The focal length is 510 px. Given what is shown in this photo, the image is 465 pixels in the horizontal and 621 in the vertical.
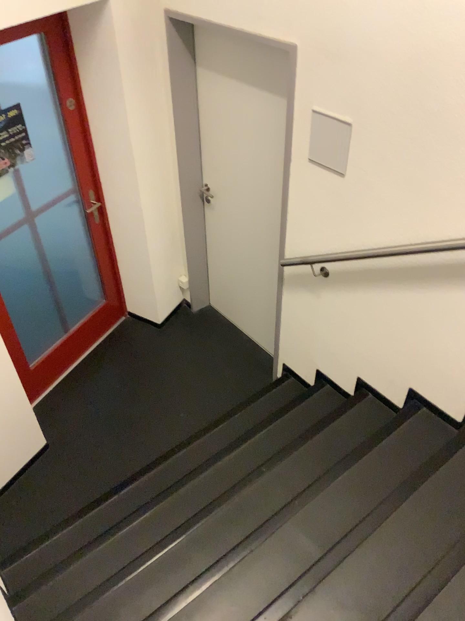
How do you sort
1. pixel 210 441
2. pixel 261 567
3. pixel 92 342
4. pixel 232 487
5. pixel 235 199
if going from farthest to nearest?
1. pixel 92 342
2. pixel 235 199
3. pixel 210 441
4. pixel 232 487
5. pixel 261 567

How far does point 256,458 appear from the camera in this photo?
2.47 metres

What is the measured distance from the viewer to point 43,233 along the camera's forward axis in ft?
9.86

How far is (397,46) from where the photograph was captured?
67.9 inches

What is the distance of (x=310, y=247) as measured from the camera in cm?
254

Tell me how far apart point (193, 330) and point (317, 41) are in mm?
2263

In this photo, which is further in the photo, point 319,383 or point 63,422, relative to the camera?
point 63,422

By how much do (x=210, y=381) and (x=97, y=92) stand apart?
6.11 ft

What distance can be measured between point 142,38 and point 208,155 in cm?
75

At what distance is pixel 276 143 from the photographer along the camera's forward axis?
2613 mm

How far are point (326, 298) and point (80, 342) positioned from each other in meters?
1.83

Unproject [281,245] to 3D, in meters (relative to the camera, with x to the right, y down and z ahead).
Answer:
(0.26, -0.31, 2.74)

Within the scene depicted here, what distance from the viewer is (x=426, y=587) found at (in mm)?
1464

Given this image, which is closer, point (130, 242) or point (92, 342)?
point (130, 242)

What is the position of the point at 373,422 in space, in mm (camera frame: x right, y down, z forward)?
(681, 568, 2475)

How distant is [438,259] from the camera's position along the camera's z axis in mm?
1964

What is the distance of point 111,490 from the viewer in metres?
2.69

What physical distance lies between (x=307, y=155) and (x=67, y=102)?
1.43 m

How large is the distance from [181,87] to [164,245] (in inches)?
41.6

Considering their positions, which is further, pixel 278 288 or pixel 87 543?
pixel 278 288

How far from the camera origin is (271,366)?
10.6ft

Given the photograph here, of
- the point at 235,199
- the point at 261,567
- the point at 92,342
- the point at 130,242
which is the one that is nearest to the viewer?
the point at 261,567

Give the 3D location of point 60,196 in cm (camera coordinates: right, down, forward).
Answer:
(-102, -64, 306)
